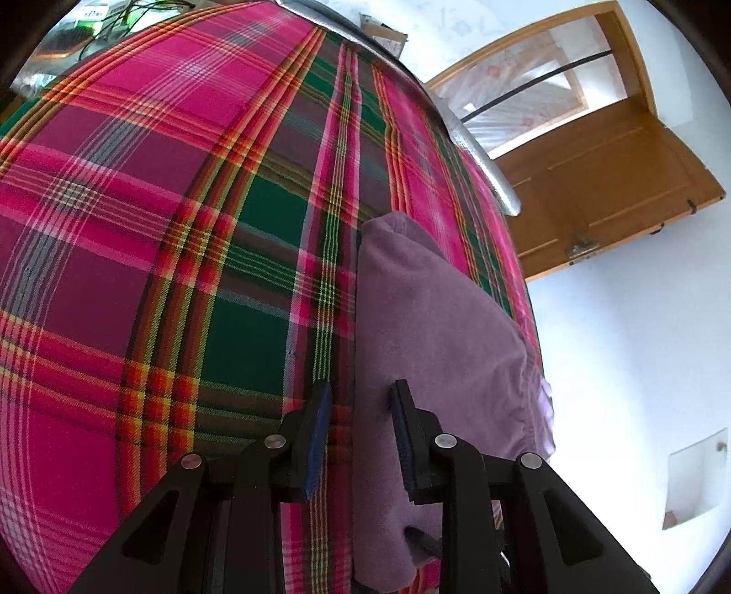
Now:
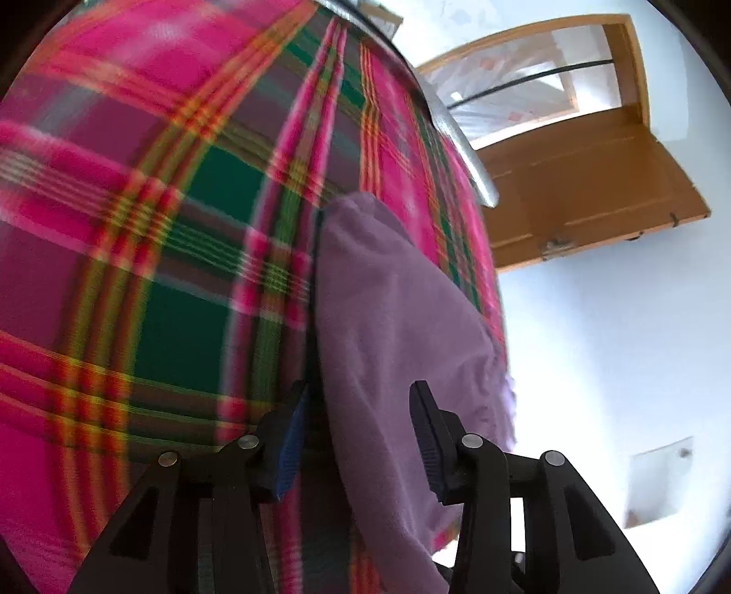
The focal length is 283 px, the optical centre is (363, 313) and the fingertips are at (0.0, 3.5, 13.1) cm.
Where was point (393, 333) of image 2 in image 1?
[428, 341]
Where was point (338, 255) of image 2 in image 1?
[374, 272]
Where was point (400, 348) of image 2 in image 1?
[435, 354]
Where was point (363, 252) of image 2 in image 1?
[397, 269]
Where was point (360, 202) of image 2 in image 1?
[393, 222]
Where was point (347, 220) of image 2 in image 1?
[381, 240]
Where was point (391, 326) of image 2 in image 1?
[426, 335]
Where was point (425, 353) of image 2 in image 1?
[462, 358]
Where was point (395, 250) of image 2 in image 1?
[426, 265]
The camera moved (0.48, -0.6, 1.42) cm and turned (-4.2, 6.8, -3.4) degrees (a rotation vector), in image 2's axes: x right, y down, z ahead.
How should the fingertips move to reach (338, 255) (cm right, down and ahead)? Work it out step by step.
Match in image 1: (374, 272)
Lens distortion: small
Without the rotation = (374, 272) rotated by (4.2, -6.8, 3.4) degrees = (343, 250)
Parallax in x = 343 - 338 = 5 px, too small to triangulate
Depth ≈ 14.1 cm
Right of the camera = (x - centre x) × depth / focal length = (338 - 363) × 14.1 / 283 = -1.2 cm
Down from the camera = (y - centre y) × depth / focal length = (255 - 313) × 14.1 / 283 = -2.9 cm
From the fingertips = (right, down, depth) - fingertips = (-1.2, -2.9, 14.1) - (0.0, 3.5, 13.1) = (-1.2, -6.4, 1.0) cm
Between the fingers? no
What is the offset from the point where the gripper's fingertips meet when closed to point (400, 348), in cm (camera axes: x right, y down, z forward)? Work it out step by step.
Match in image 1: (435, 354)
Lens distortion: small
Without the rotation = (435, 354) rotated by (4.2, -6.8, 3.4) degrees = (398, 335)
Parallax in y = 335 - 348 = -13 px
Pixels from centre = 335 - 313 = 22 px
Depth = (focal length × move down - pixels from centre × move ahead) / parallax = (283 × (-0.6) - 22 × 1.42) / (-13) = (-169.8 - 31.24) / (-13) = -201.04 / (-13) = 15.5 cm
Right of the camera = (x - centre x) × depth / focal length = (400 - 363) × 15.5 / 283 = 2.0 cm
Down from the camera = (y - centre y) × depth / focal length = (348 - 313) × 15.5 / 283 = 1.9 cm
From the fingertips = (right, down, depth) - fingertips = (2.0, 1.9, 15.5) - (0.0, 3.5, 13.1) = (2.0, -1.6, 2.4) cm
Between the fingers? no
